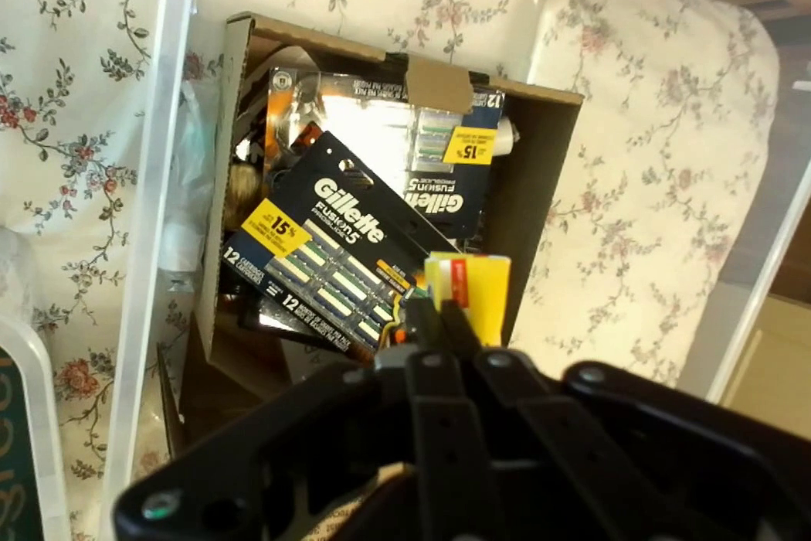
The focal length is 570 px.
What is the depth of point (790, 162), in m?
0.708
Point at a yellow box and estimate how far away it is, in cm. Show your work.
Pixel: (490, 294)
Edge pixels: (431, 293), (506, 302)
Size in pixels = √((506 - 431)² + (302 - 293)²) = 76 px
Physical size ≈ 2.2 cm
Depth = focal length × physical size / size in pixels = 570 × 2.2 / 76 = 16.5 cm
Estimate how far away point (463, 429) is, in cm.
9.6
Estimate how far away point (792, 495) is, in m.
0.089
